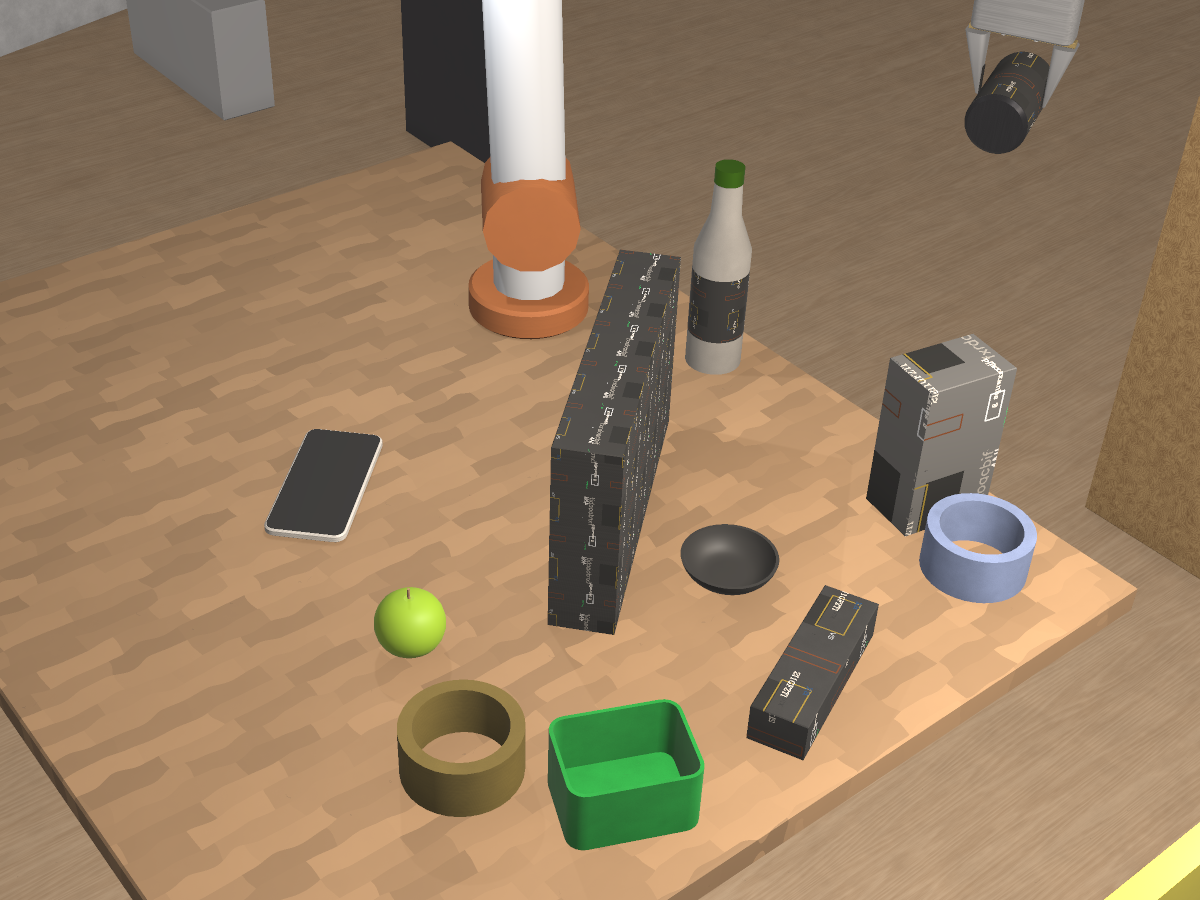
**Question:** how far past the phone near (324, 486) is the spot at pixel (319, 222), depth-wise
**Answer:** 1.4ft

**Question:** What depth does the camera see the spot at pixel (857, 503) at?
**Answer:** 5.1ft

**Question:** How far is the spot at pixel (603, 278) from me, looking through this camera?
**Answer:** 6.1ft

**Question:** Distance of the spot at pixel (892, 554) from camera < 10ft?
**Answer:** Yes

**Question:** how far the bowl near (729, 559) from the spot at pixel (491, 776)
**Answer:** 1.2ft

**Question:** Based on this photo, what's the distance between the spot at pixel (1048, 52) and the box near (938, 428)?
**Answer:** 11.0ft

